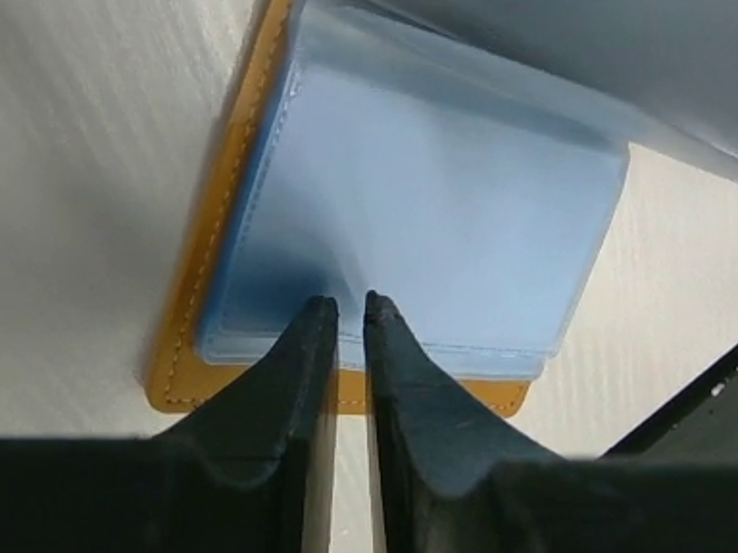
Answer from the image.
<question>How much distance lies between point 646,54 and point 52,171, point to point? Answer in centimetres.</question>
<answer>Roughly 12.8 cm.</answer>
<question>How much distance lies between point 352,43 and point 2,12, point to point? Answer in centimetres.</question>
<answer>Roughly 5.5 cm.</answer>
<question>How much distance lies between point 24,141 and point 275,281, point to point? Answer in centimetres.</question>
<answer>Roughly 5.1 cm.</answer>
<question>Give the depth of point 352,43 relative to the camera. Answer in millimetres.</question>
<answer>Maybe 127 mm.</answer>
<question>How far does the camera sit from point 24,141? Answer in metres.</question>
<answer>Roughly 0.112 m.</answer>
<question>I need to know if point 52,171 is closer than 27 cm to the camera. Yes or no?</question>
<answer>Yes</answer>
